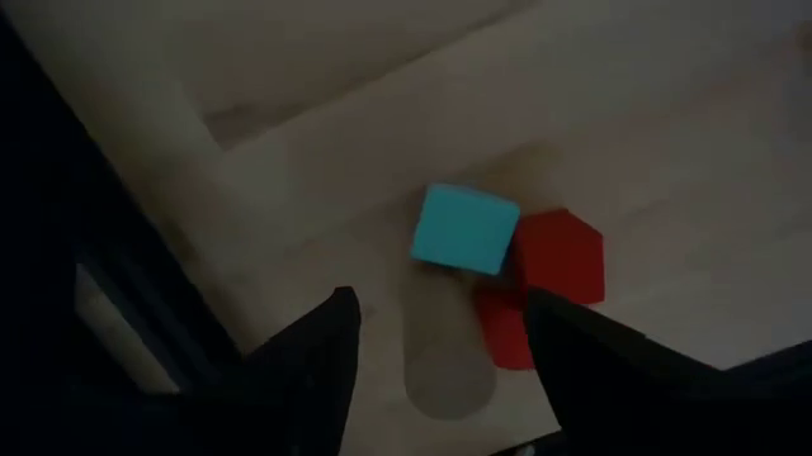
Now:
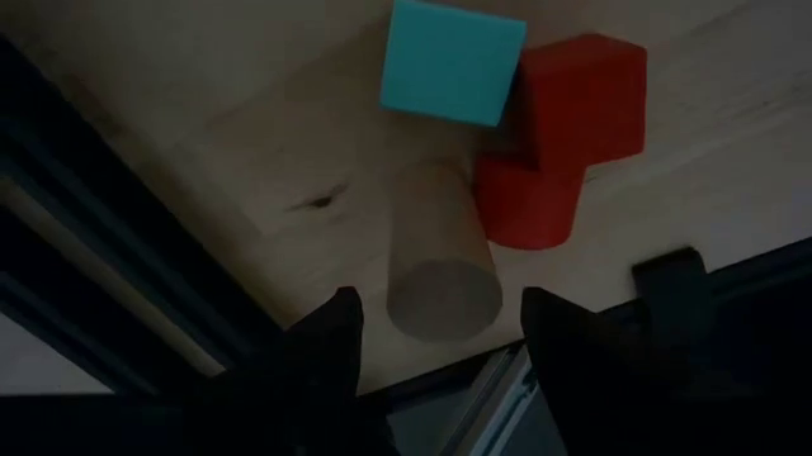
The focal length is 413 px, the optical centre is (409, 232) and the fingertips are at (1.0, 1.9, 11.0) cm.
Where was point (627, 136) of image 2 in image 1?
[593, 288]
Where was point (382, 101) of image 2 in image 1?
[413, 254]
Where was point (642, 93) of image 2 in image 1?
[602, 261]
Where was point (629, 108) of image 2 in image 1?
[594, 270]
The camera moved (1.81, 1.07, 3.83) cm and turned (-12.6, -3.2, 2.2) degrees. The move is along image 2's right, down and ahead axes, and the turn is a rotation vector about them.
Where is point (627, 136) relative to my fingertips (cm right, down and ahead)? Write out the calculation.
Same point in image 1: (593, 288)
Lens distortion: small
Corrected for the turn = (593, 288) rotated by (12.6, 3.2, -2.2) degrees = (621, 189)
Shift in y = 189 - 136 = 53 px
Pixels from centre = 189 - 232 = -43 px
Depth = (focal length * move down - pixels from centre * move ahead) / shift = (413 * 1.07 - (-43) * 3.83) / 53 = (441.91 - (-164.69)) / 53 = 606.6 / 53 = 11.4 cm
Right of the camera = (x - centre x) * depth / focal length = (627 - 409) * 11.4 / 413 = 6.0 cm
Down from the camera = (y - centre y) * depth / focal length = (136 - 232) * 11.4 / 413 = -2.6 cm
Offset = (right, down, depth) - fingertips = (6.0, -2.6, 11.4) - (1.0, 1.9, 11.0) = (5.0, -4.5, 0.4) cm
Between the fingers? no
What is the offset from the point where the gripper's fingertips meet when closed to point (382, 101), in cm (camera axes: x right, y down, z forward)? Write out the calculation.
Same point in image 1: (413, 254)
Lens distortion: small
Corrected for the turn = (413, 254) rotated by (12.6, 3.2, -2.2) degrees = (435, 162)
Shift in y = 162 - 101 = 61 px
Pixels from centre = 162 - 232 = -70 px
Depth = (focal length * move down - pixels from centre * move ahead) / shift = (413 * 1.07 - (-70) * 3.83) / 61 = (441.91 - (-268.1)) / 61 = 710.01 / 61 = 11.6 cm
Right of the camera = (x - centre x) * depth / focal length = (382 - 409) * 11.6 / 413 = -0.8 cm
Down from the camera = (y - centre y) * depth / focal length = (101 - 232) * 11.6 / 413 = -3.7 cm
Offset = (right, down, depth) - fingertips = (-0.8, -3.7, 11.6) - (1.0, 1.9, 11.0) = (-1.8, -5.6, 0.6) cm
Between the fingers? no
